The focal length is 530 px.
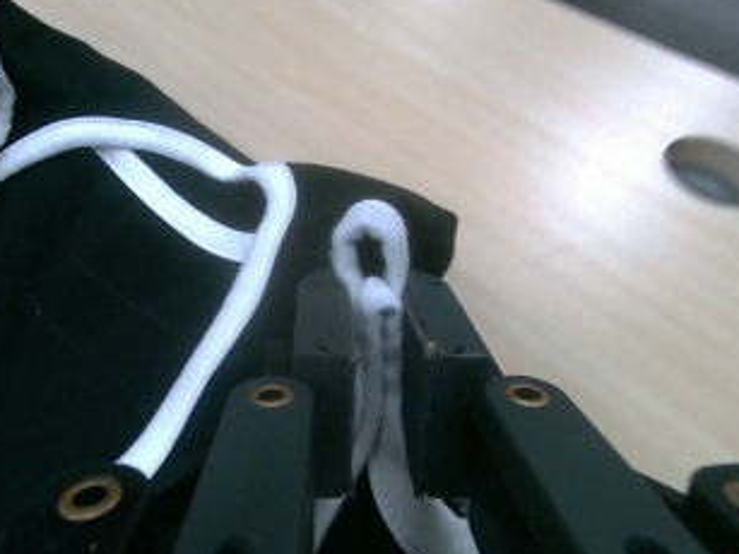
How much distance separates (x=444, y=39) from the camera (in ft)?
1.049

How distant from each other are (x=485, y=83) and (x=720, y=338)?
0.172m

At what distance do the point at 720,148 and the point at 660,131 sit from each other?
0.031 m

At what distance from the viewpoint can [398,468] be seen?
100 mm

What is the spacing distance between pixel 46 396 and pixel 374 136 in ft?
0.619

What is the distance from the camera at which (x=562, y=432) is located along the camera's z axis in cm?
6.6

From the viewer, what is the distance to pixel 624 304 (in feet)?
0.746

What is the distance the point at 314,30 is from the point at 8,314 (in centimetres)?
23.4

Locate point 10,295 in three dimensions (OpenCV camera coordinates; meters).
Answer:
(-0.136, 0.007, 0.186)

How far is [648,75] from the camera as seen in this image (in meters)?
0.317

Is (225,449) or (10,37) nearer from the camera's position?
(225,449)

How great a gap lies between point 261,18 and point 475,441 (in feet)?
1.036

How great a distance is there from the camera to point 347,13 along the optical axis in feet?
1.075

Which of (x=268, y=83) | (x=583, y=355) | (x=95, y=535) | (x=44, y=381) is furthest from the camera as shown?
(x=268, y=83)

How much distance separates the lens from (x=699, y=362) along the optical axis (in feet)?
0.707

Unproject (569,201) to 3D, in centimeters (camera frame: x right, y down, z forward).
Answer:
(9.4, -3.6, 25.7)

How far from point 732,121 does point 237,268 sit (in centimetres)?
27.8

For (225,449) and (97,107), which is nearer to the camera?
(225,449)

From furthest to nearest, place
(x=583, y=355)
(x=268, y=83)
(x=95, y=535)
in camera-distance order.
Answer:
(x=268, y=83) → (x=583, y=355) → (x=95, y=535)

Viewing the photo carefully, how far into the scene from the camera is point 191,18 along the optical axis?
12.36 inches

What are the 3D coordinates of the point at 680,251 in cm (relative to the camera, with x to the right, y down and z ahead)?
(13.7, -1.1, 24.6)

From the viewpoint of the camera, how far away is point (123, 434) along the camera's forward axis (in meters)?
0.166

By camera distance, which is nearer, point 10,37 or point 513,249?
point 10,37
